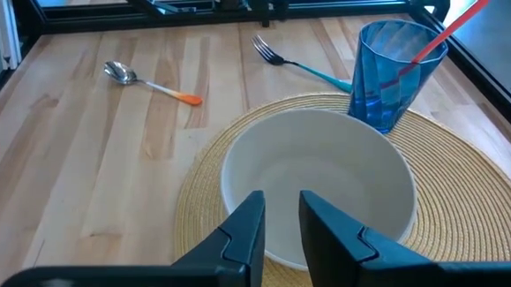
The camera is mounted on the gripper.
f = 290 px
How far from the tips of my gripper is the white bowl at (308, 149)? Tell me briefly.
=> The white bowl lies roughly 8.8 inches from the fingertips.
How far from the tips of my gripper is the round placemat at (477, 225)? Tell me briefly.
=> The round placemat lies roughly 11.1 inches from the fingertips.
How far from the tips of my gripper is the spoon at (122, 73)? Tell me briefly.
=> The spoon at (122, 73) lies roughly 16.3 inches from the fingertips.
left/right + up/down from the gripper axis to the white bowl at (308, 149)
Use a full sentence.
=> It's 1.7 inches right and 2.0 inches down in the gripper's frame.
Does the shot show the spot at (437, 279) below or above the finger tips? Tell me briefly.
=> The spot at (437, 279) appears below the finger tips in the shot.
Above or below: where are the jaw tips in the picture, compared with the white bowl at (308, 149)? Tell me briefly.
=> The jaw tips appear below the white bowl at (308, 149) in the picture.
